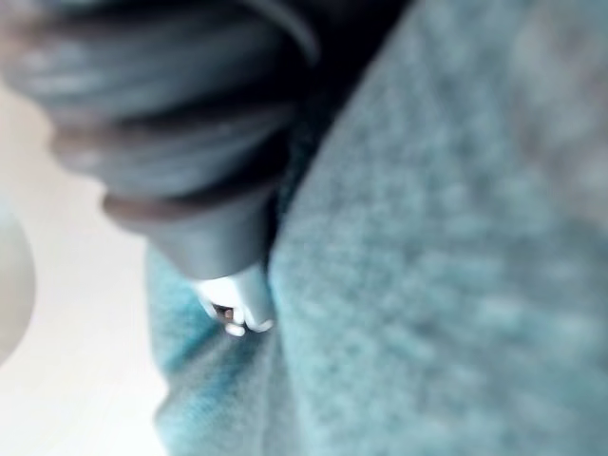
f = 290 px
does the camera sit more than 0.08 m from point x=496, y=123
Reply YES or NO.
NO
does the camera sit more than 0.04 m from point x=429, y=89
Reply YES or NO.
YES
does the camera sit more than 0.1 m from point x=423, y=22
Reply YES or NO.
NO
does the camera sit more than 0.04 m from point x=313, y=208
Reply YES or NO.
YES
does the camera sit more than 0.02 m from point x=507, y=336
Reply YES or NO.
YES
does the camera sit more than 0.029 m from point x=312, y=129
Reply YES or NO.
YES
